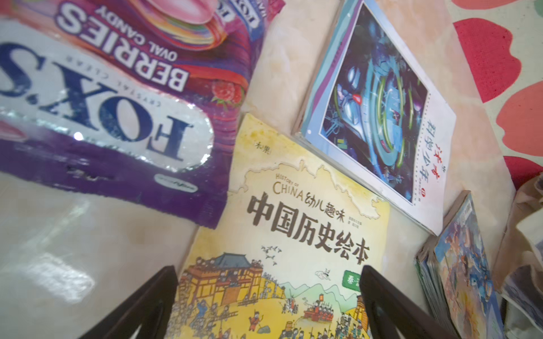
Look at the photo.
[request] Looking at the image, how far left or right of the fingertips is the cover at column 294, row 232?
(A) 0.9 inches to the left
(B) 0.9 inches to the right
[reply] B
[request] Along the tool's pointing axis, how far past the tip is the purple candy bag at column 102, row 103 (inches)?
[reply] 1.0 inches.
[request] How far must I push the gripper forward so the fingertips line up with the cover at column 294, row 232?
(A) 2.2 inches
(B) 5.1 inches
(C) 7.7 inches
(D) 3.3 inches
[reply] A
[request] Gripper needs to go left or right to reach the purple candy bag at column 102, row 103?
(A) right
(B) left
[reply] B
